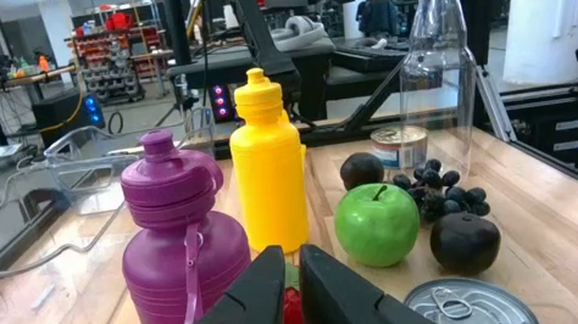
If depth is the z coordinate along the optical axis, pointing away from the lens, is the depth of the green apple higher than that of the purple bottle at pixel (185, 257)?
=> yes
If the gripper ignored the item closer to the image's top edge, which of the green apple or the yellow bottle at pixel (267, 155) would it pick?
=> the green apple
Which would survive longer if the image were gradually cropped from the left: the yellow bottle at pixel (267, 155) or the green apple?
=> the green apple
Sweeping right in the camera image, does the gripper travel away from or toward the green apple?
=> toward
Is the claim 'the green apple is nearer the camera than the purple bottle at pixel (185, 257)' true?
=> no
